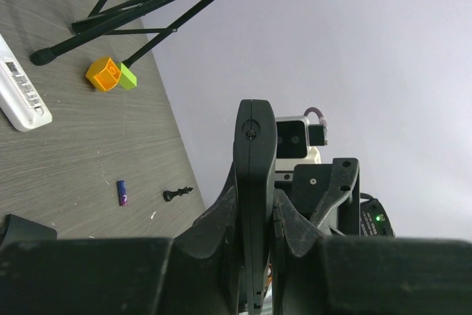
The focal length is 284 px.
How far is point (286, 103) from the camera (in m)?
0.819
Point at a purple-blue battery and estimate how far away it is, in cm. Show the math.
Position in the image: (122, 192)
Endpoints: (120, 180), (123, 205)
Size in the image = sqrt((123 - 120)^2 + (205 - 180)^2) = 25 px
Physical size ≈ 4.3 cm
Distance from the camera = focal length * physical size / size in the image = 284 * 4.3 / 25 = 48.8 cm
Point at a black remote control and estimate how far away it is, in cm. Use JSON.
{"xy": [254, 151], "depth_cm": 8.8}
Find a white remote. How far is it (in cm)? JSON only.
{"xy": [11, 75], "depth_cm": 31.3}
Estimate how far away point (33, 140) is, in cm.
34.1
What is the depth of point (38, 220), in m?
0.318
